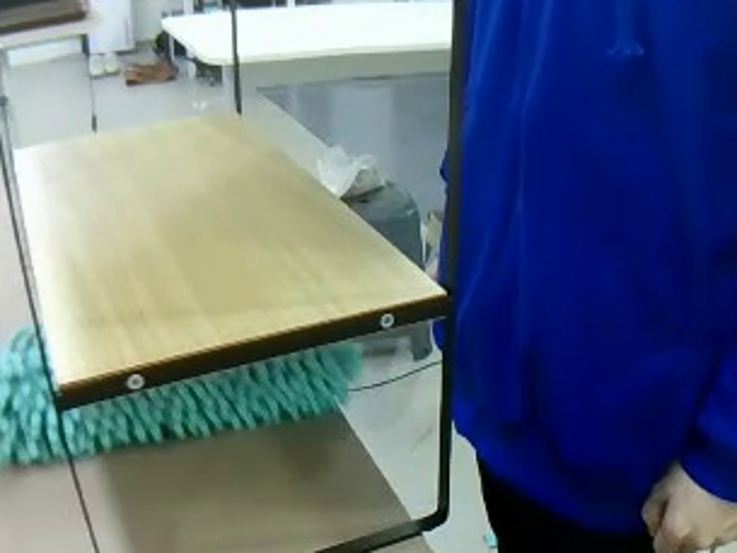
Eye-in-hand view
Prompt: What's the 3D distance the blue hoodie seen at (x=716, y=141) to the shelf seen at (x=211, y=247) in m?
Response: 0.31

Prompt: Depth reading at the surface at (x=636, y=71) in m?
Response: 0.50

Prompt: Of the surface at (x=419, y=428) and the surface at (x=124, y=247), which is a longer way from the camera?
Response: surface at (x=419, y=428)

Prompt: Depth reading at the shelf seen at (x=211, y=247) in m?
Response: 0.51

Prompt: dist the surface at (x=564, y=411) to the surface at (x=300, y=505) in m?
Response: 0.22

Prompt: Camera-to-blue hoodie seen at (x=716, y=141) range in m?
Response: 0.49

